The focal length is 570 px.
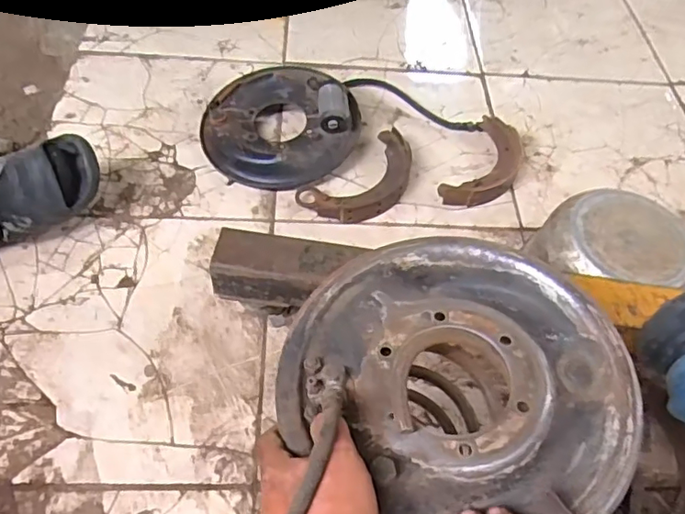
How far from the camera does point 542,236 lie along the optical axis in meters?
0.833

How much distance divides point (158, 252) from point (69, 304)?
0.457 feet

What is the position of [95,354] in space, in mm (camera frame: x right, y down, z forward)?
(-324, 128, 753)

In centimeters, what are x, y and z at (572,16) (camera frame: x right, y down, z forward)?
(51.2, -53.6, 127.7)

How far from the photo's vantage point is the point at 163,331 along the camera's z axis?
2.561ft

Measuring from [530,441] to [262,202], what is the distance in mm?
608

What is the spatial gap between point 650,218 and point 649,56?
608mm

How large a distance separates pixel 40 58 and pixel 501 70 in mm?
895

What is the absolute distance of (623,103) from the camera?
1.134 meters

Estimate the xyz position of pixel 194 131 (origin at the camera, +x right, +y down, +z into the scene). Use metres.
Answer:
(-0.257, -0.217, 0.995)

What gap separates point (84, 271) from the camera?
2.714ft

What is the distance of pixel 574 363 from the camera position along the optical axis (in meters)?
0.464

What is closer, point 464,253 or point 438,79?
point 464,253

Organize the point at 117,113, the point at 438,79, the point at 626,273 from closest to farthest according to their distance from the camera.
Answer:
the point at 626,273, the point at 117,113, the point at 438,79

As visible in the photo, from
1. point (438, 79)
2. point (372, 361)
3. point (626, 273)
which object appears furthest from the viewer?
point (438, 79)

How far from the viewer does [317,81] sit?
99.8 cm

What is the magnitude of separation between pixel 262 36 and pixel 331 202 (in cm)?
46.6

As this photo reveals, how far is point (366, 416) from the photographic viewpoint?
0.442 metres

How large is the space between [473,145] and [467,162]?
0.160 feet

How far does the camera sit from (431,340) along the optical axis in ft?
1.520

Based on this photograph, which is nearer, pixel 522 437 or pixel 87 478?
pixel 522 437

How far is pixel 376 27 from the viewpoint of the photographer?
118.3 cm

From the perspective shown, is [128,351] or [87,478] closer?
[87,478]
